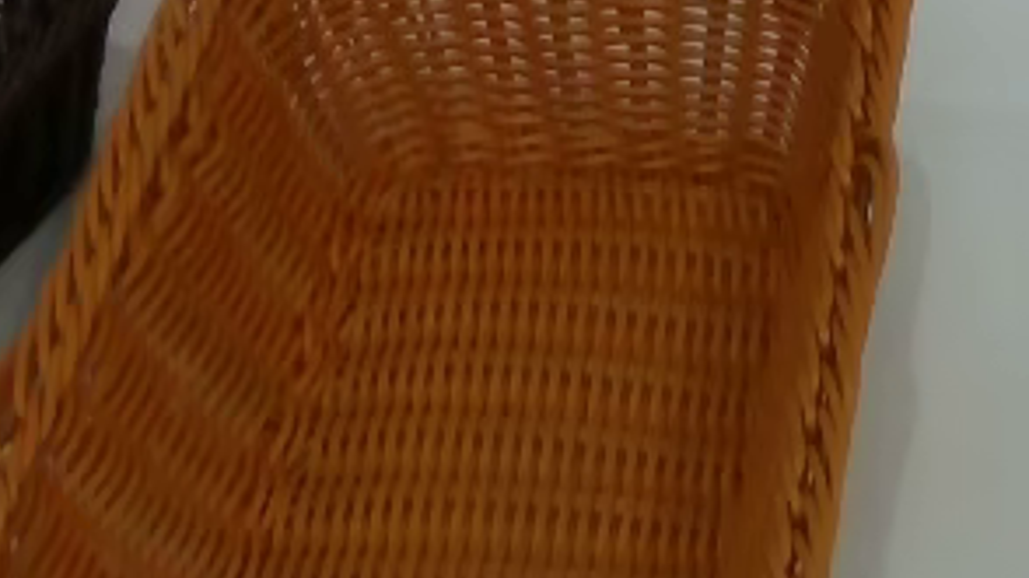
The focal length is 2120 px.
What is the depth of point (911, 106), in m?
0.66
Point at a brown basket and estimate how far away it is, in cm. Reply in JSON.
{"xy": [393, 506], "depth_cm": 56.1}
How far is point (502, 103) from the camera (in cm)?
62.9
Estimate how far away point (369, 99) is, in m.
0.62
